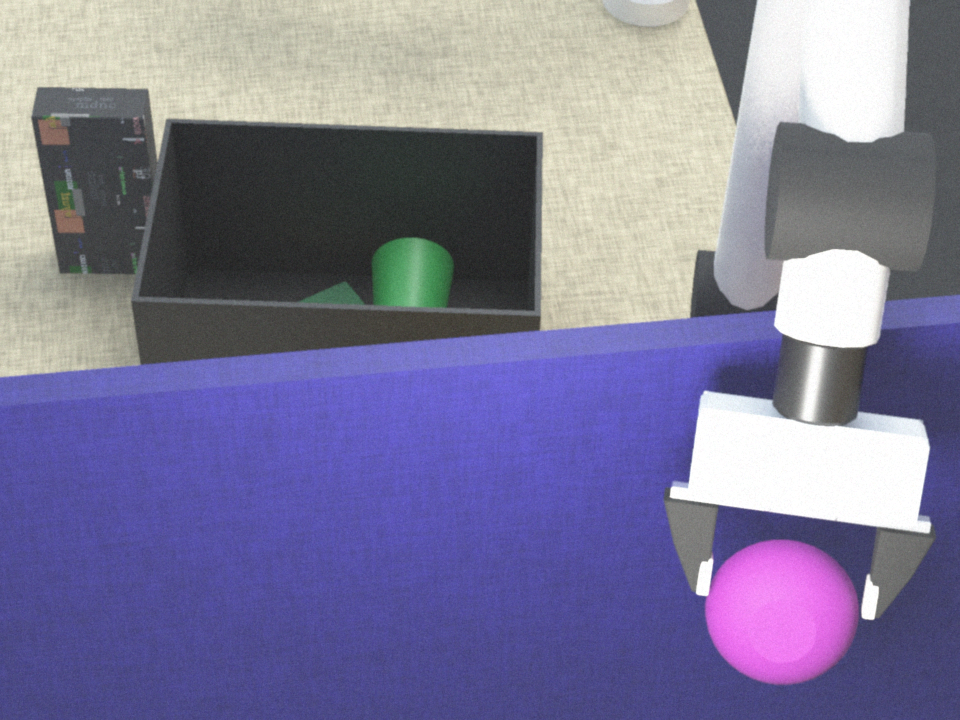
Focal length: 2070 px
Determine whether the box located at (96, 174) is wider than 0.051 m. (Y/N)
=> Y.
please estimate depth for the bowl
Answer in meters. Digits only.
=> 1.1
Would a ruler show the bowl as wider than 0.18 m? (Y/N)
=> N.
How much is the distance from the bowl located at (782, 612) to the box located at (96, 174)? Answer in meters. Digits only.
=> 0.8
I want to know how far the box located at (96, 174) is from the camera. Answer in meters. Digits only.
=> 1.7
